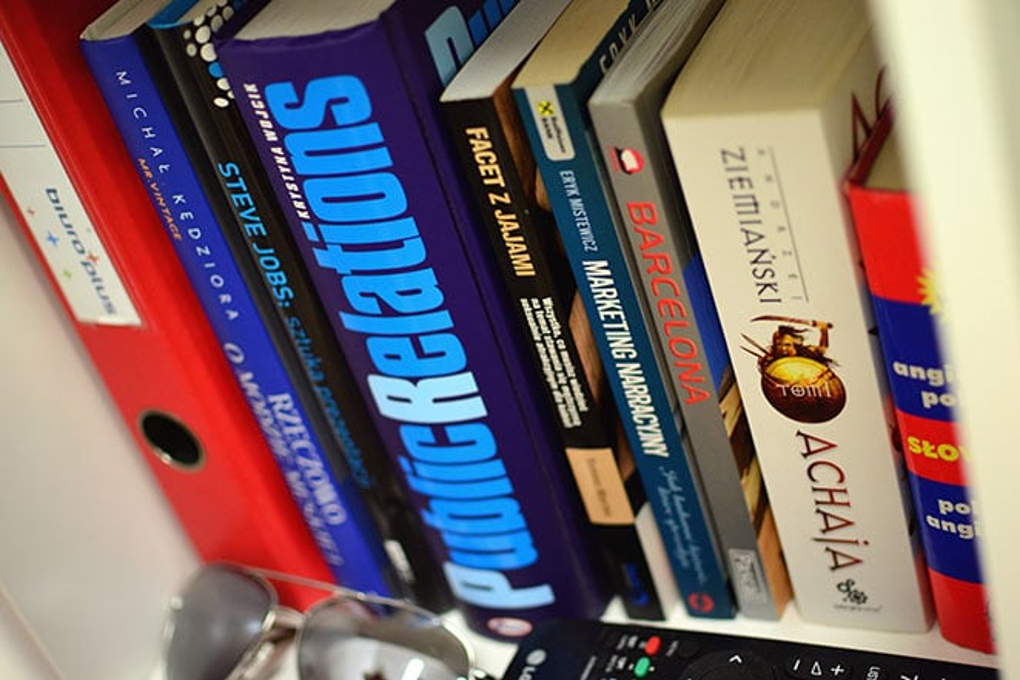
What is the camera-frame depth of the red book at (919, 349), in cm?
47.8
